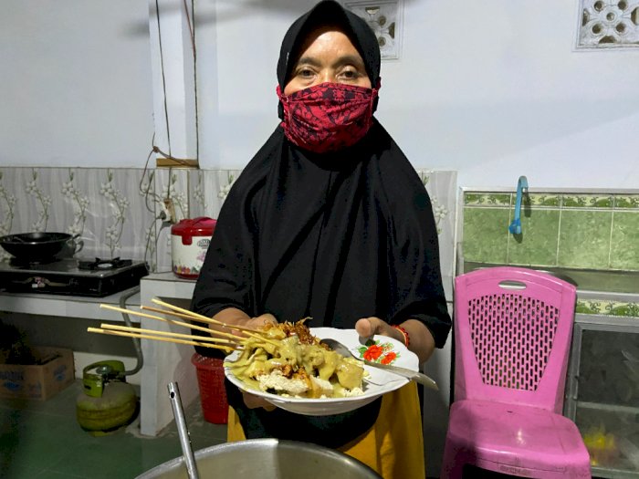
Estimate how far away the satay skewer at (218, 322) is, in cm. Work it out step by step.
Opposite edges: (141, 307), (265, 325)
True size across the line of sight: about 21.2 cm
Apparent size = sqrt((265 - 141)^2 + (325 - 307)^2) = 125 px
Focal length: about 480 px
Depth = focal length * true size / apparent size = 480 * 21.2 / 125 = 81.4 cm
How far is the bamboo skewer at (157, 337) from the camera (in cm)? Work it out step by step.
Opposite edges: (89, 327), (235, 348)
True size across the line of sight: about 22.8 cm
Apparent size = sqrt((235 - 89)^2 + (348 - 327)^2) = 148 px
Depth = focal length * true size / apparent size = 480 * 22.8 / 148 = 73.9 cm
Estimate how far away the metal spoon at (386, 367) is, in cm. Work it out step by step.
Opposite edges: (320, 340), (437, 385)
True size across the line of sight: about 20.3 cm
Apparent size = sqrt((437 - 320)^2 + (385 - 340)^2) = 125 px
Depth = focal length * true size / apparent size = 480 * 20.3 / 125 = 78.0 cm
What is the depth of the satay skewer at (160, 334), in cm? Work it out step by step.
Opposite edges: (100, 326), (233, 343)
True size across the line of sight: about 20.5 cm
Apparent size = sqrt((233 - 100)^2 + (343 - 326)^2) = 134 px
Depth = focal length * true size / apparent size = 480 * 20.5 / 134 = 73.4 cm
